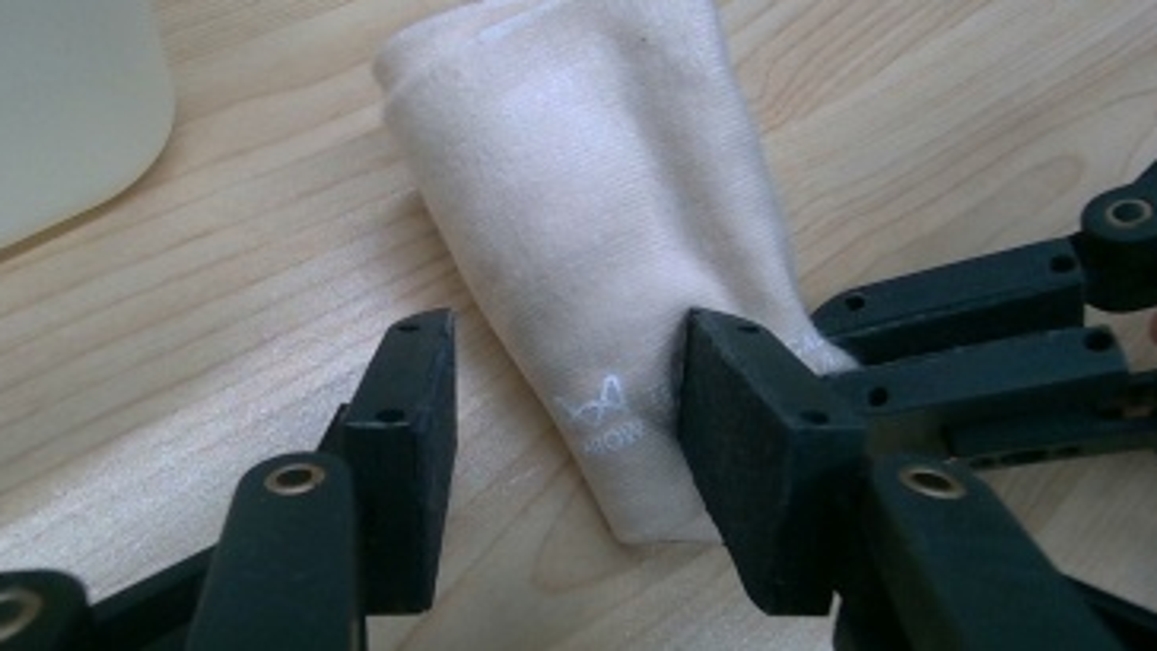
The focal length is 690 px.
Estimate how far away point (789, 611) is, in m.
0.069
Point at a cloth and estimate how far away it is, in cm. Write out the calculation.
Pixel: (567, 119)
Edges: (485, 311), (774, 203)
Apparent span = sqrt((774 - 485)^2 + (311 - 203)^2) = 309 px
Physical span: about 4.3 cm
Distance from the camera = focal length * physical span / apparent span = 690 * 4.3 / 309 = 9.6 cm
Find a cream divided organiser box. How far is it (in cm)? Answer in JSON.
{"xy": [1, 87], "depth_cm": 9.6}
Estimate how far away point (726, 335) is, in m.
0.084
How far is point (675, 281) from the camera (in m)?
0.094
